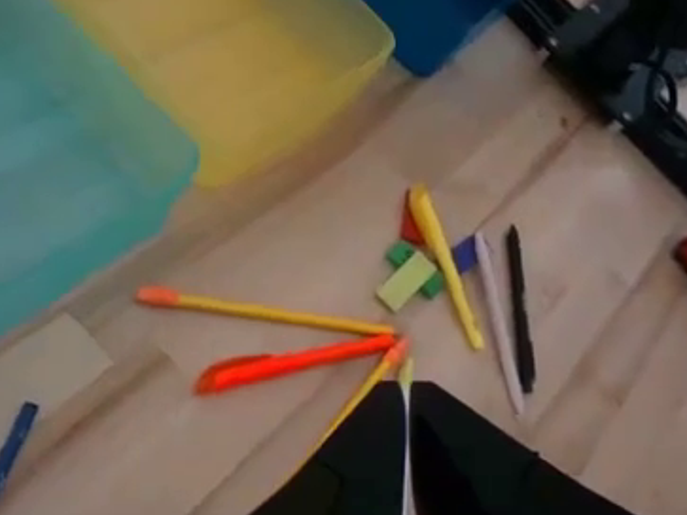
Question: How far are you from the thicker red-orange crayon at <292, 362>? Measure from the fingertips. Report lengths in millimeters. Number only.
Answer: 286

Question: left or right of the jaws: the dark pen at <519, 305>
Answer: right

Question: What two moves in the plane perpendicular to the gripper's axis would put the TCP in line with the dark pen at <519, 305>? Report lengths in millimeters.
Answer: right 118 and down 110

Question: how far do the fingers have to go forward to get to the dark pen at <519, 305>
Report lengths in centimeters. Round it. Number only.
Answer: 36

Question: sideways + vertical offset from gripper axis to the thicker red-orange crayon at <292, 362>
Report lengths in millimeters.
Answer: left 52 and down 111

